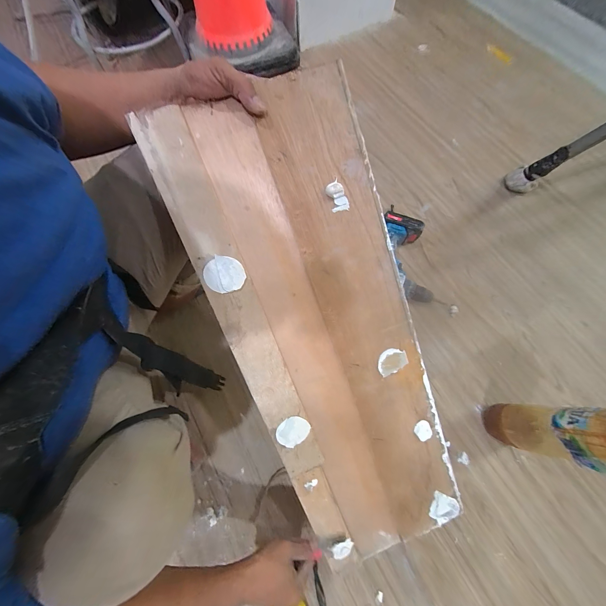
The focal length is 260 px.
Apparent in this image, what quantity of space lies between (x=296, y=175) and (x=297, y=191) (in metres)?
0.02

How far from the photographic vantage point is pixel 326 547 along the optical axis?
1.485ft

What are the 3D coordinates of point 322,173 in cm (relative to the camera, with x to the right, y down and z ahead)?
(2.6, -17.7, 35.1)

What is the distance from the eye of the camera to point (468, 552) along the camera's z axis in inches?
19.44

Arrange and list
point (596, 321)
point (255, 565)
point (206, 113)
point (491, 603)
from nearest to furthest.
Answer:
point (206, 113)
point (255, 565)
point (491, 603)
point (596, 321)

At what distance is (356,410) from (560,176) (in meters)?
0.97

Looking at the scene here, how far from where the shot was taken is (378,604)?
0.47 metres

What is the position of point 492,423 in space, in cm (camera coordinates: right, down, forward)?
(39.0, 24.9, 52.9)

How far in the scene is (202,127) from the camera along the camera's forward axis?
0.32m

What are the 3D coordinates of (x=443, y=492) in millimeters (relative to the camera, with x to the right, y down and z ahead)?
(264, 355, 481)

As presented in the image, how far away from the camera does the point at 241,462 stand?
55.8 centimetres

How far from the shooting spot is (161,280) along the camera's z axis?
0.41 m

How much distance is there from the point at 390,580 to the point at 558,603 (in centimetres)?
29.5

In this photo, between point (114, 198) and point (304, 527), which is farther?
point (304, 527)

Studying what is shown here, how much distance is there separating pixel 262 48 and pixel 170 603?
4.372 feet

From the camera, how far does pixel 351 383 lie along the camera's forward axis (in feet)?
1.35

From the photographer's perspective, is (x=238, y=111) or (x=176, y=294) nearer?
(x=238, y=111)

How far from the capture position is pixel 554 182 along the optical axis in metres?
0.78

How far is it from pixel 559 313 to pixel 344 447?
68.2 cm

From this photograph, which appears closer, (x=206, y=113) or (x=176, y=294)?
(x=206, y=113)

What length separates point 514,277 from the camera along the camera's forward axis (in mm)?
692

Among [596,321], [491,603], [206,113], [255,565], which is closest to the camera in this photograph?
[206,113]

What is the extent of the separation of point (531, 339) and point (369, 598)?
655 mm
